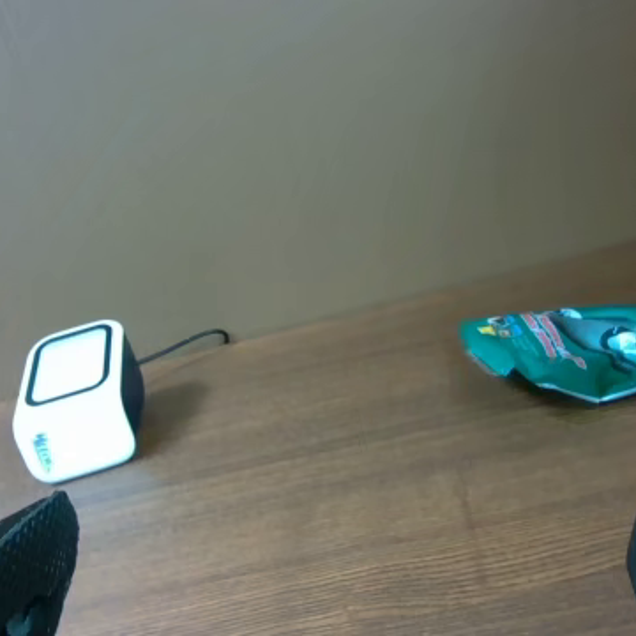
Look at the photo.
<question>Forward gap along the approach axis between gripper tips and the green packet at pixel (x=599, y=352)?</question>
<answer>roughly 30.3 centimeters</answer>
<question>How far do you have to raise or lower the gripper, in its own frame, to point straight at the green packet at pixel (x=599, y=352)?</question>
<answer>down 12.9 centimeters</answer>
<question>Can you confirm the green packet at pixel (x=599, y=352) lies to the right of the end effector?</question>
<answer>yes</answer>
